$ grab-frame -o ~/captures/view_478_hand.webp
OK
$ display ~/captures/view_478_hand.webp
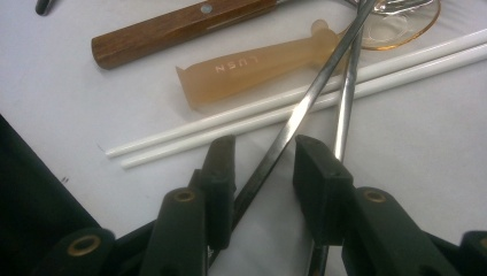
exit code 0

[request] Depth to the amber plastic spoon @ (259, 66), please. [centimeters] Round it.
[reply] 11 centimeters
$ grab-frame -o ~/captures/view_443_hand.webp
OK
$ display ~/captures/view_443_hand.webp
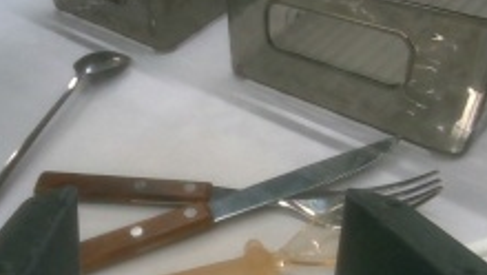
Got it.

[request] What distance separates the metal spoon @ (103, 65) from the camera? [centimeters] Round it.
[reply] 34 centimeters
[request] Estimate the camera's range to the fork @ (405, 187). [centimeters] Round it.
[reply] 24 centimeters
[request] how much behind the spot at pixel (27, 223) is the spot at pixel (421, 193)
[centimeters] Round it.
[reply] 16 centimeters
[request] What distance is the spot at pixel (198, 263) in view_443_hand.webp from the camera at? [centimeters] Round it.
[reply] 22 centimeters
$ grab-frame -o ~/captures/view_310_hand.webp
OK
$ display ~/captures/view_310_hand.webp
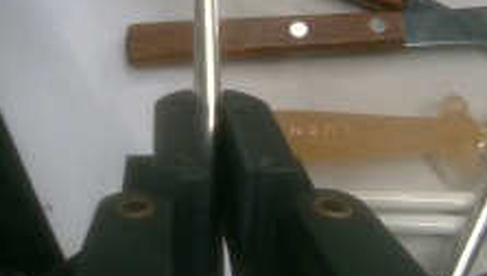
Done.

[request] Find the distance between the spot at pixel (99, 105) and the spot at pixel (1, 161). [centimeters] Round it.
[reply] 10 centimeters
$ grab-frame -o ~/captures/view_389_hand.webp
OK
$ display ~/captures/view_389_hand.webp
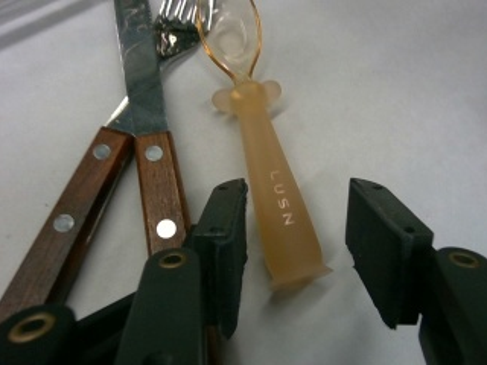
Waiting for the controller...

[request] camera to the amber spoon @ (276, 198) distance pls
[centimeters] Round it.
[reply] 10 centimeters
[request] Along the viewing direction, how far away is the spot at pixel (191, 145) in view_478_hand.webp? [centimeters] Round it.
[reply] 12 centimeters
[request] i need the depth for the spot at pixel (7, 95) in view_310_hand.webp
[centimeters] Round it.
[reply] 17 centimeters
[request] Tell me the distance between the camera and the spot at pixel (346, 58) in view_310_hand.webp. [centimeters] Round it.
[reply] 18 centimeters
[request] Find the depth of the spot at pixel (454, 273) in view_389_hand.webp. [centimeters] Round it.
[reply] 6 centimeters
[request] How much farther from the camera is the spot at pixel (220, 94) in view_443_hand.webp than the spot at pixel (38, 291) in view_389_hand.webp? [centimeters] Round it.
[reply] 22 centimeters
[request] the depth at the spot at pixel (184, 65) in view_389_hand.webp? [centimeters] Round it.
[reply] 15 centimeters
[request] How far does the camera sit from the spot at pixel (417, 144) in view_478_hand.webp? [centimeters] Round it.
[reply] 11 centimeters
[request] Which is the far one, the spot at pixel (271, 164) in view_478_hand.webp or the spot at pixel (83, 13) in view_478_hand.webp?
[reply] The spot at pixel (83, 13) in view_478_hand.webp
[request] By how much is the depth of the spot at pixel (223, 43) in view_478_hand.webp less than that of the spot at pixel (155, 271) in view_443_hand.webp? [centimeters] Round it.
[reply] 8 centimeters
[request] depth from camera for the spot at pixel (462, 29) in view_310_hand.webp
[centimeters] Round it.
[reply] 18 centimeters
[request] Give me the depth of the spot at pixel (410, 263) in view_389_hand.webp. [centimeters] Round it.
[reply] 7 centimeters
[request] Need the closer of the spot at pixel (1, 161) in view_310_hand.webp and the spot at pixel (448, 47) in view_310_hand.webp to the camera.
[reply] The spot at pixel (448, 47) in view_310_hand.webp
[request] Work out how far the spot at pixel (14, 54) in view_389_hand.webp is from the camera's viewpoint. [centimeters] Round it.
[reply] 15 centimeters
